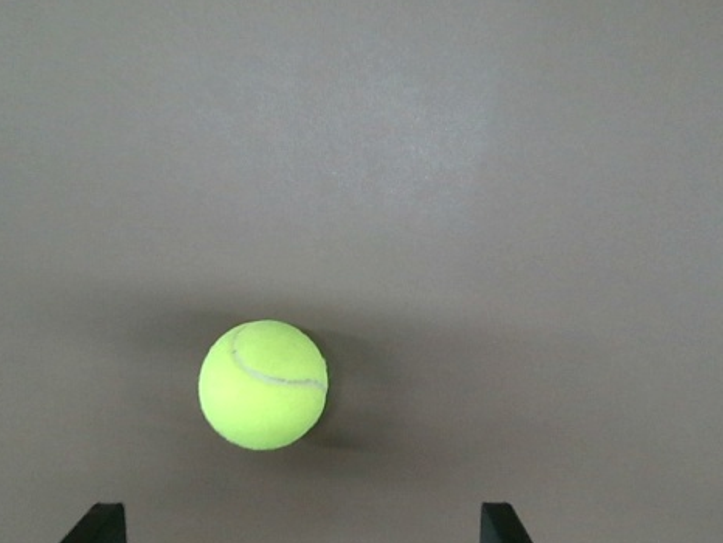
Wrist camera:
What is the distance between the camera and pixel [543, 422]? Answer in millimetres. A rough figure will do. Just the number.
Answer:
354
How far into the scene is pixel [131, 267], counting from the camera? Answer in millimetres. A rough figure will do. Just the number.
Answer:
335
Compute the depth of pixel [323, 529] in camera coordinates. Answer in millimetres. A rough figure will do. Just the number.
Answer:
354
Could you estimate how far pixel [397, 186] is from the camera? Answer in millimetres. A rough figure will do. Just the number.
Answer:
338
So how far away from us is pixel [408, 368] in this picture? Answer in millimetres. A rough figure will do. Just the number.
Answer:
348
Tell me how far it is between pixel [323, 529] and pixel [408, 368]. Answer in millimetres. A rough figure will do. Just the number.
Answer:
110
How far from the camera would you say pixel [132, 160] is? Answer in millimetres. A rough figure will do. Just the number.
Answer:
330
